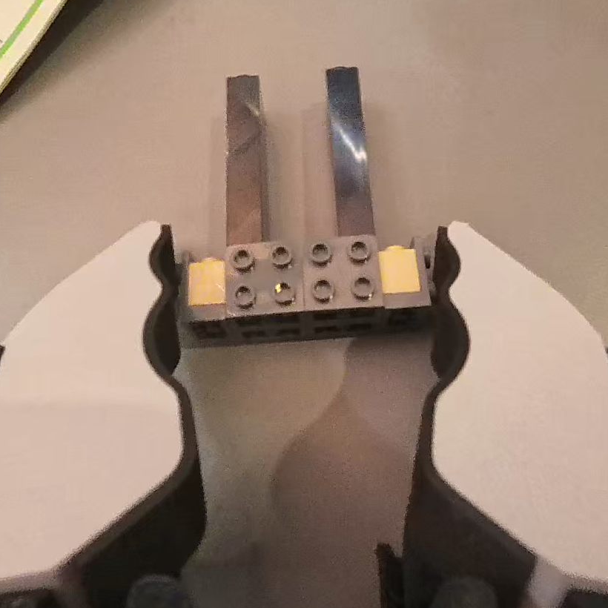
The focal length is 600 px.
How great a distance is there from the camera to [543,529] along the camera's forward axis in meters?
0.068

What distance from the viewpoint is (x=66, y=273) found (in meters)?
0.151

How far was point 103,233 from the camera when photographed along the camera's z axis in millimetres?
153

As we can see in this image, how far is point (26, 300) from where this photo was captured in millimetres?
151

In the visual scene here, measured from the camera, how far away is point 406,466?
0.135 m

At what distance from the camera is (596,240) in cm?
14.3

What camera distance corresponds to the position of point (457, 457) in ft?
0.247

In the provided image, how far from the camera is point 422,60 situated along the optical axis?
0.157m
